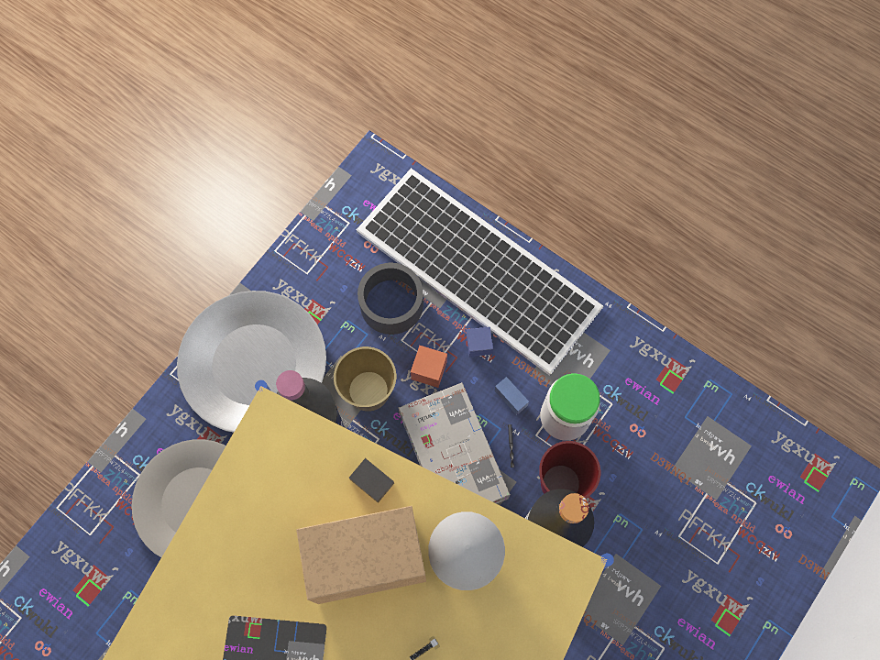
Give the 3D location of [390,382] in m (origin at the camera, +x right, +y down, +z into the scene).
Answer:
(-0.069, 0.073, 1.384)

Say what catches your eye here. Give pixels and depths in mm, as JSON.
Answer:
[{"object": "jar", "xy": [570, 406], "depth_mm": 1293}]

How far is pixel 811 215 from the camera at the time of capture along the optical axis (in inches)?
90.16

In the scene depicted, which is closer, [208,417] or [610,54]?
[208,417]

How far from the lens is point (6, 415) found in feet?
7.02

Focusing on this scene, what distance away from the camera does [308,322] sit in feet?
4.67

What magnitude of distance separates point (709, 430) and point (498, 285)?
0.36 m

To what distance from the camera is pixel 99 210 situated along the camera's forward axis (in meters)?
2.29

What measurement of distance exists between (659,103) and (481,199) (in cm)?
49.8

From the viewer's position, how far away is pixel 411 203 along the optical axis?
58.54 inches

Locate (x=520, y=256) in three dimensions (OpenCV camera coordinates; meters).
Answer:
(0.118, -0.109, 1.464)

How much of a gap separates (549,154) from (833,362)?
0.79 m

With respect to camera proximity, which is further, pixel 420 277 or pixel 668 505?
pixel 420 277

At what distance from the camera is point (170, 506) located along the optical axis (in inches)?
53.54

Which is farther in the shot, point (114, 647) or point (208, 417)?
point (208, 417)

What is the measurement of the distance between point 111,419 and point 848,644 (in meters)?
1.56

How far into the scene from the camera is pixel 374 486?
893 millimetres

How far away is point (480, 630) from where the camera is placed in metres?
0.87
